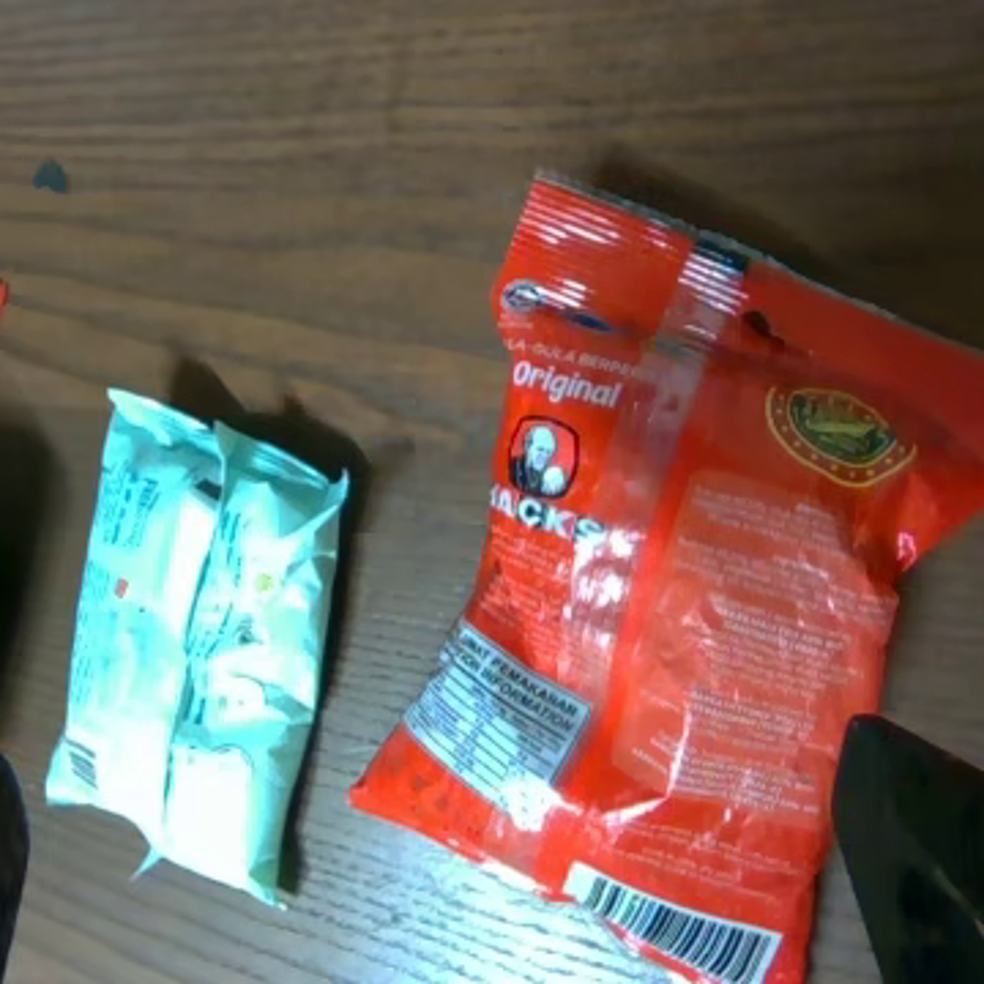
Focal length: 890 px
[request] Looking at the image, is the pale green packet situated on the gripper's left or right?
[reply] left
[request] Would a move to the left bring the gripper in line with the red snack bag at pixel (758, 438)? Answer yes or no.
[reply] no
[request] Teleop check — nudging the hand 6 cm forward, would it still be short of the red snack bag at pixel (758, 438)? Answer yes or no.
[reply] yes
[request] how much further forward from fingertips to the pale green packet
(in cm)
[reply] 12.5
